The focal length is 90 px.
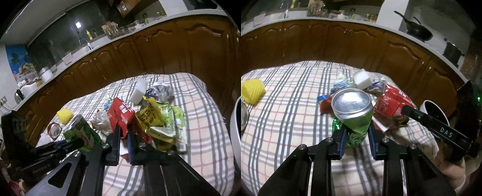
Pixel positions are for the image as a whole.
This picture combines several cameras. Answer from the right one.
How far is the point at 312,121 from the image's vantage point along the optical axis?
0.584 ft

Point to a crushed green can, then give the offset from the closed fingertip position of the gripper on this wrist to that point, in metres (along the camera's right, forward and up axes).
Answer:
(355, 114), offset (-0.002, -0.035, 0.019)

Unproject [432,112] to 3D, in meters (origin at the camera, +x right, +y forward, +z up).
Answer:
(0.396, 0.371, -0.072)

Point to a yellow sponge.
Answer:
(252, 91)

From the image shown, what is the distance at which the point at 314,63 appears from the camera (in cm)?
49.1

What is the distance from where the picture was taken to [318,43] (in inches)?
43.98

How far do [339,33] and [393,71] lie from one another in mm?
853

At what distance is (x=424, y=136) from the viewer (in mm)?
217

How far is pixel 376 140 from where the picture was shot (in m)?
0.079

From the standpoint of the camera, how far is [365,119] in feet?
0.317

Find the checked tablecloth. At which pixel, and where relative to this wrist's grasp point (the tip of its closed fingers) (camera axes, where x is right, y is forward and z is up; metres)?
[286, 114], offset (-0.162, 0.035, 0.000)

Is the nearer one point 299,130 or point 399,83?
point 299,130

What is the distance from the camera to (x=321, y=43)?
115.4cm

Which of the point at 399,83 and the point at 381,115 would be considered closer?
the point at 381,115

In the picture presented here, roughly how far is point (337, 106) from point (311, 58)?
1439 mm

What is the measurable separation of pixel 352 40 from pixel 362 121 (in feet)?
3.466

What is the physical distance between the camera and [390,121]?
7.91 inches

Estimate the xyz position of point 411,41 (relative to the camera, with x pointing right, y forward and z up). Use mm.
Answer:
(422, 527, 449)

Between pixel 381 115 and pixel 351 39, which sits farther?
pixel 351 39

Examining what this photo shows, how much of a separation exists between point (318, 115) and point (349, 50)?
3.264 ft
